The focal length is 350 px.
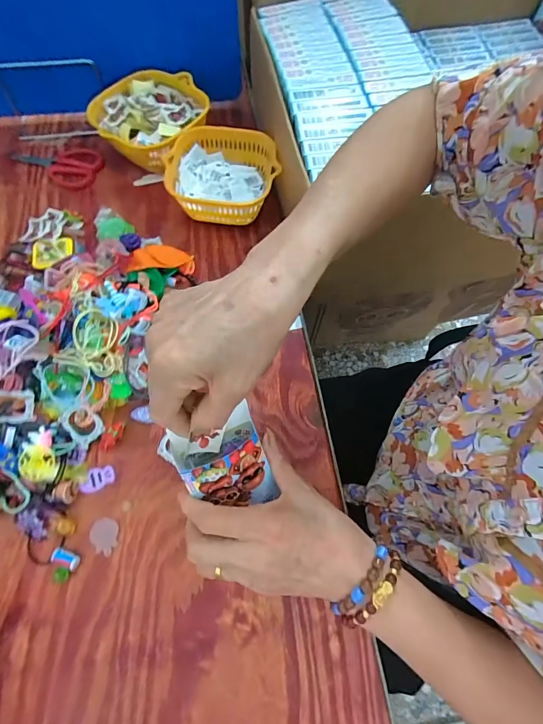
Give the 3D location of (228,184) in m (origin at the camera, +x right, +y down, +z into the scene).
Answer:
(-0.062, -0.256, 0.508)

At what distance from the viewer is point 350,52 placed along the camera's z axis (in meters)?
0.454

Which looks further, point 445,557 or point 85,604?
point 85,604

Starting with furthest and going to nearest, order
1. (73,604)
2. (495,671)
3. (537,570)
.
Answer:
1. (73,604)
2. (495,671)
3. (537,570)

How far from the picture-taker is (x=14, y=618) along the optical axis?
1.040ft

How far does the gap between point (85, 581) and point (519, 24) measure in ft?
3.223

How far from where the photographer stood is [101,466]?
1.195 ft

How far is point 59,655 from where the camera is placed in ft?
1.005

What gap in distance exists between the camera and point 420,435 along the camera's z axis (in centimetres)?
36.3

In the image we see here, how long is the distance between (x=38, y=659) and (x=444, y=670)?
329mm

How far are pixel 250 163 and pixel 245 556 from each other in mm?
499

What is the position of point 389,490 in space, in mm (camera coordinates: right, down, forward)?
(127, 139, 380)

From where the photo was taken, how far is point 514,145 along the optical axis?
223 mm

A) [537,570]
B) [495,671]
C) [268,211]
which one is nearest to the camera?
[537,570]

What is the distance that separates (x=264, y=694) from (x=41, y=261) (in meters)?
0.516

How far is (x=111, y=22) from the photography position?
630 millimetres

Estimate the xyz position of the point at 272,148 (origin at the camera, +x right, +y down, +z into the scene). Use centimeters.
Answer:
(0.2, -27.8, 46.0)

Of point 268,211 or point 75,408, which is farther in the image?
point 268,211

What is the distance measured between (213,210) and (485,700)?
510 mm

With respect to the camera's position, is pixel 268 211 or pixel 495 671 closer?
pixel 495 671

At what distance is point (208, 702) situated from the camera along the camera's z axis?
11.54 inches

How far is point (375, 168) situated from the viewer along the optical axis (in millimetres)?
245

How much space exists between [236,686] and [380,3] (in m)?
0.809
